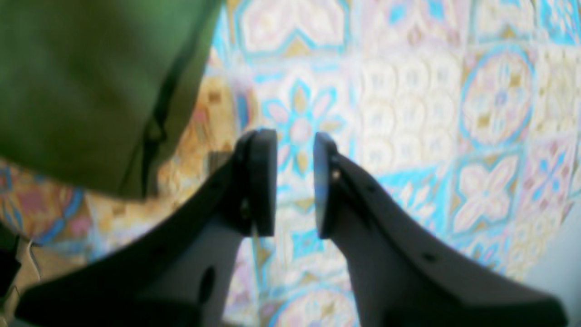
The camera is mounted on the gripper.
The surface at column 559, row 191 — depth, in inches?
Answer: 10.4 inches
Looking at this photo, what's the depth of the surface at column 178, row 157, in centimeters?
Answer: 15.2 centimeters
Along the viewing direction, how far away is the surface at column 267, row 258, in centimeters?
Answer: 18.7 centimeters
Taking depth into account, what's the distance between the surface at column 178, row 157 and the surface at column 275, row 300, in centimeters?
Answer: 13.6 centimeters
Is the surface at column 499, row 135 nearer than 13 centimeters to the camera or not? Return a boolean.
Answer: false
